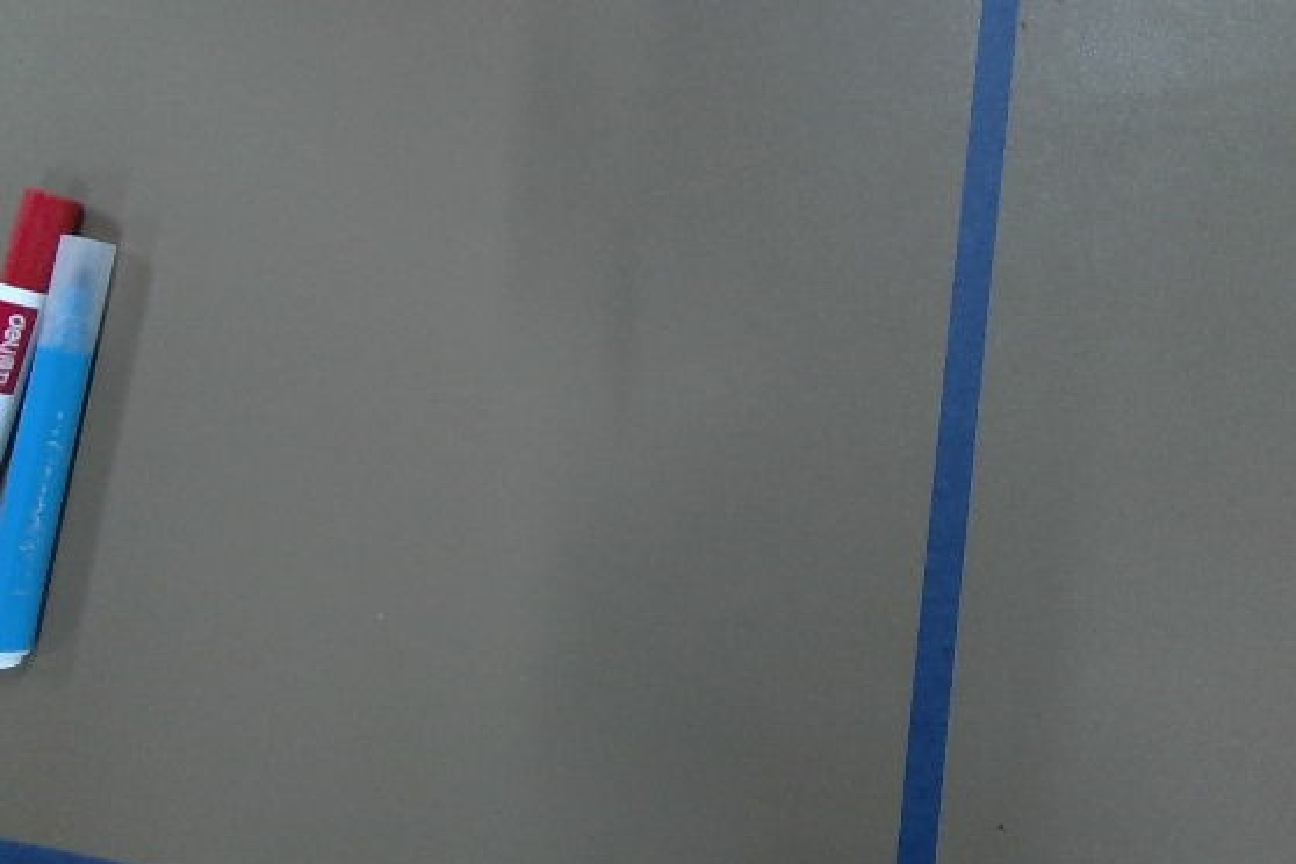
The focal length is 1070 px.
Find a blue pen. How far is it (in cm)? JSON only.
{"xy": [49, 428], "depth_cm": 32.6}
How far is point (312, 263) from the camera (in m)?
0.330
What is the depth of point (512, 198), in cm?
32.1
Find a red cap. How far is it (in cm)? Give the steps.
Position in the image: (49, 214)
Opposite edges: (27, 289), (56, 196)
Apparent size = √((56 - 27)² + (289 - 196)²) = 97 px
True size ≈ 3.0 cm
Depth = focal length · true size / apparent size = 1070 · 3.0 / 97 = 33.1 cm
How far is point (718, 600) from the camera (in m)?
0.299
